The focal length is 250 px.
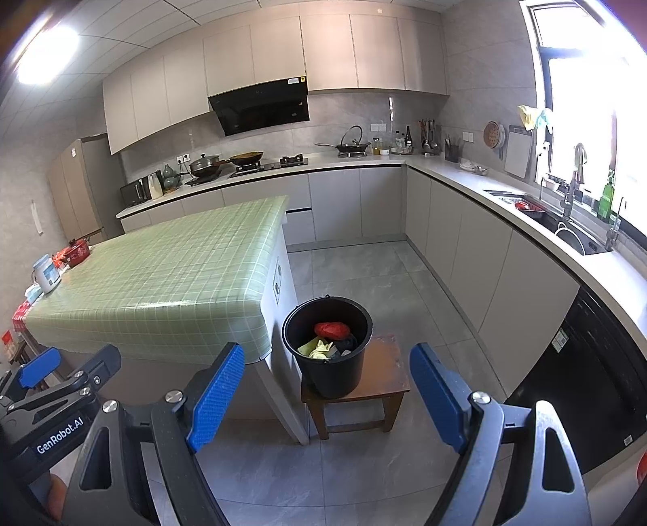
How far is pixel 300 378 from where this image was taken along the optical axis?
94.2cm

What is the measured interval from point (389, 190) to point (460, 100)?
113.0 cm

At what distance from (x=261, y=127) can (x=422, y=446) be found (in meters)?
2.734

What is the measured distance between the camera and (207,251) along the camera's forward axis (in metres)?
0.636

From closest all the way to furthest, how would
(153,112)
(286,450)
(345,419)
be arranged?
(286,450) → (345,419) → (153,112)

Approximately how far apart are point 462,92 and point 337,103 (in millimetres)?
1213

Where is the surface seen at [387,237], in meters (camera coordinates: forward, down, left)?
(2.299, -0.385, -0.598)

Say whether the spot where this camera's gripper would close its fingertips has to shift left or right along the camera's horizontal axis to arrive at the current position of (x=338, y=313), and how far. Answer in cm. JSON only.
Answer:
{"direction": "right", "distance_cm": 4.1}

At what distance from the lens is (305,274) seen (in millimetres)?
2034

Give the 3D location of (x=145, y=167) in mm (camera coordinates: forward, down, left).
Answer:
(2137, -1299, 2095)

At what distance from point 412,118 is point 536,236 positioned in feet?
6.748

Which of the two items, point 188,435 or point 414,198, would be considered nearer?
point 188,435

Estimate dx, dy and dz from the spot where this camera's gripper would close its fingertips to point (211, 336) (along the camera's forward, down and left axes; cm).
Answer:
(32.7, 8.1, 23.0)

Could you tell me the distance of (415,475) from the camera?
2.436 feet

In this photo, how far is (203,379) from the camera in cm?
9.5

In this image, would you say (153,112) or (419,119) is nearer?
(153,112)

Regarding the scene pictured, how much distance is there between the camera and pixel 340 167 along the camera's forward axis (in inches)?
74.95

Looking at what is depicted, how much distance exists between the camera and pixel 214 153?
2.187 m

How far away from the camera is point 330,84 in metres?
1.640

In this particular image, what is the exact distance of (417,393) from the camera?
108.1 centimetres

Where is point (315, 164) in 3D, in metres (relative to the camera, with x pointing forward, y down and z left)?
(1.908, -0.940, 0.075)

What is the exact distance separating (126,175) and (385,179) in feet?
9.850

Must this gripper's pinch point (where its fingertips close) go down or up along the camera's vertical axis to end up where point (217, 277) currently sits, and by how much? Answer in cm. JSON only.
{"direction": "up", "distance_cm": 3.8}

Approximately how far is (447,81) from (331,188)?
1.598 metres

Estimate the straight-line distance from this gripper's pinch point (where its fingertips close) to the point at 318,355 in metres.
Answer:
0.564

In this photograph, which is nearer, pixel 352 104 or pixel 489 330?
pixel 489 330

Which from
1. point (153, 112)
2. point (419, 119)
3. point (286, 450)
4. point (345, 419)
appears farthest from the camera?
point (419, 119)
